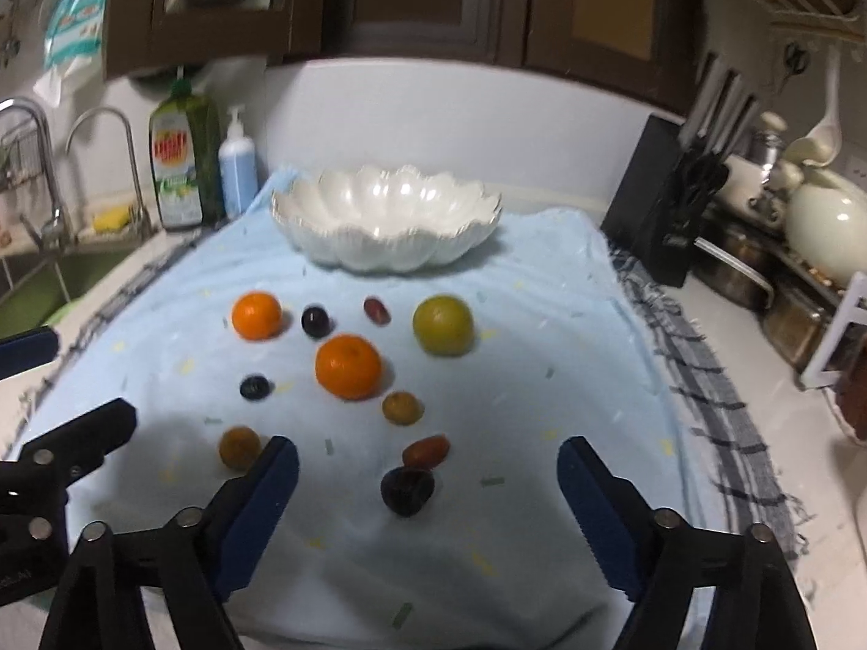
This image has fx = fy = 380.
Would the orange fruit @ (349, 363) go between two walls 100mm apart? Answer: yes
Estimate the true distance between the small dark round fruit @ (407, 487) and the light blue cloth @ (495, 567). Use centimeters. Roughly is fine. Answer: 6
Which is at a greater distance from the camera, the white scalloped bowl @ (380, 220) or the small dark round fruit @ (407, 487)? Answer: white scalloped bowl
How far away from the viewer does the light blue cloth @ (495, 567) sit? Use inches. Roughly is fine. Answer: 6
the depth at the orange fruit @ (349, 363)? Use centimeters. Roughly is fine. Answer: 25
